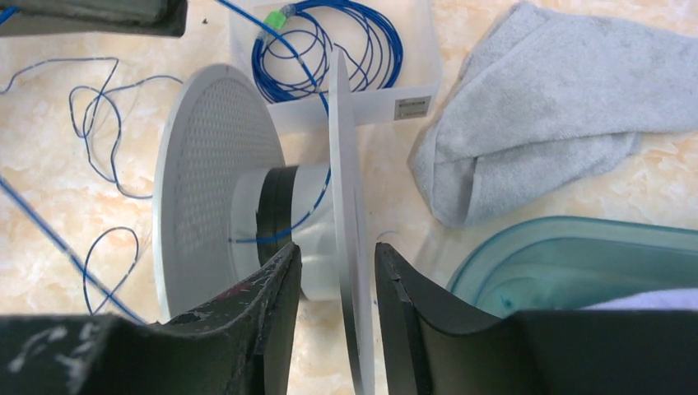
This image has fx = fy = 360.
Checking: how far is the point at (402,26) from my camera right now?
Around 351 millimeters.
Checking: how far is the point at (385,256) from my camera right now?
Around 123 millimeters.
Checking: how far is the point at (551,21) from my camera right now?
Around 297 millimeters.
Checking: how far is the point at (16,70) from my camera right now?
Around 386 millimeters.
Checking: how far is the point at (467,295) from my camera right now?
Around 215 millimeters.
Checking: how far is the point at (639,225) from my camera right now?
Around 215 millimeters.
